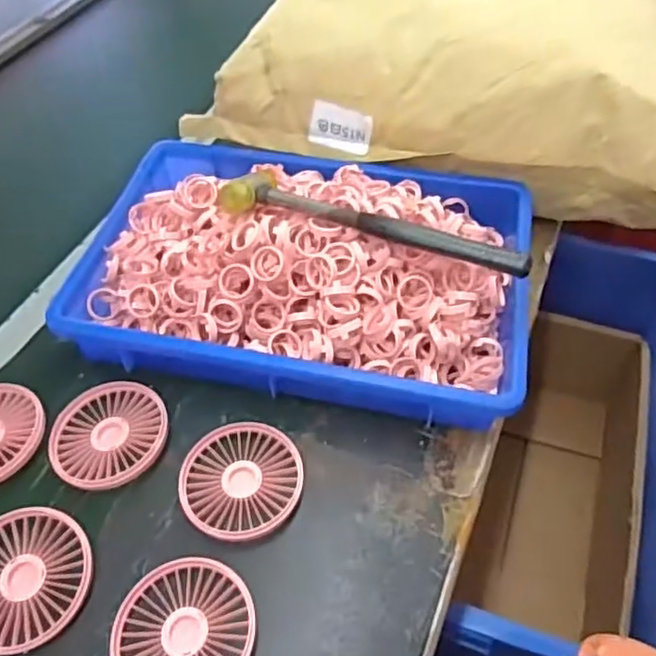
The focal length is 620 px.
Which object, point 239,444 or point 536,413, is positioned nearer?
point 239,444

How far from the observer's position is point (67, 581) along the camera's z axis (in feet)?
1.362

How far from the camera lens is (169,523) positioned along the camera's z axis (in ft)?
1.448

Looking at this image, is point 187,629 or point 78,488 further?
point 78,488

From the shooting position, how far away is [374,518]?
444 mm

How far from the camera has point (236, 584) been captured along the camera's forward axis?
40.4 centimetres

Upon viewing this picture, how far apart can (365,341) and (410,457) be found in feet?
0.309

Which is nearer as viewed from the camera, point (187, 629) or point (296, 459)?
point (187, 629)

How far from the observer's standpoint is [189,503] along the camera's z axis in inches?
17.42

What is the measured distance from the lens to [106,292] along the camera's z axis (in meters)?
0.521

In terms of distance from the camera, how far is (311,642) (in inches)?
15.61

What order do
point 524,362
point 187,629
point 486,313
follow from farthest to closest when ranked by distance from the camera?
point 486,313, point 524,362, point 187,629

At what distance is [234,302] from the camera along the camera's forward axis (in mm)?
480

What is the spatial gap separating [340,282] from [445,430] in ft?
0.465

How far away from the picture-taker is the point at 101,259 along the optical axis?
1.725ft

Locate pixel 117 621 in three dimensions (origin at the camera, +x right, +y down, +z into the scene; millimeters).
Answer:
(-133, 186, 394)

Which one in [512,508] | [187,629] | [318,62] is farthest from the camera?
[512,508]

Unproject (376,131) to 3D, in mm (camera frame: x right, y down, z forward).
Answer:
(45, -182, 576)

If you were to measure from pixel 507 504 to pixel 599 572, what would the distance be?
131 mm

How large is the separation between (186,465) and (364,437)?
0.136 metres

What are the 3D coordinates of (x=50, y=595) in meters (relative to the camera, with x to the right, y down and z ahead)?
(-0.181, 0.175, 0.407)

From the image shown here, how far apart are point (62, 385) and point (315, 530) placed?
0.251 m

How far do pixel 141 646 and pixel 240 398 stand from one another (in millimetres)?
187
